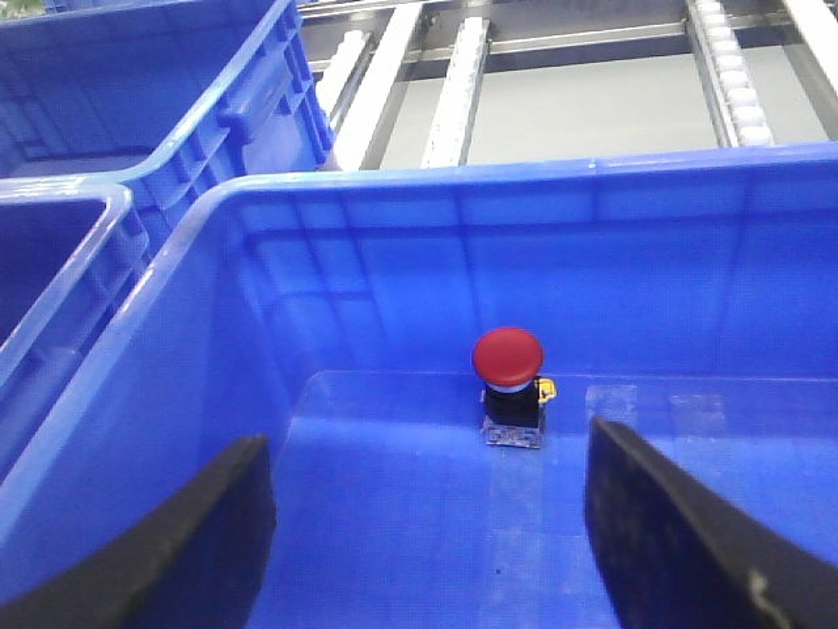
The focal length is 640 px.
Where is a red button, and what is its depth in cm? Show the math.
Pixel: (507, 357)
Endpoints: (472, 357), (542, 357)
Span in the image = 542 - 472 = 70 px
Real span: about 3.7 cm
Distance from the camera = focal length * real span / span in the image = 640 * 3.7 / 70 = 33.8 cm
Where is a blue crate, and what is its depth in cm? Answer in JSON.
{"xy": [309, 313], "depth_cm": 40.7}
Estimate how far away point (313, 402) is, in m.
0.430
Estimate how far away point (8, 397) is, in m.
0.276
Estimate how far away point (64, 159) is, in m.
0.755
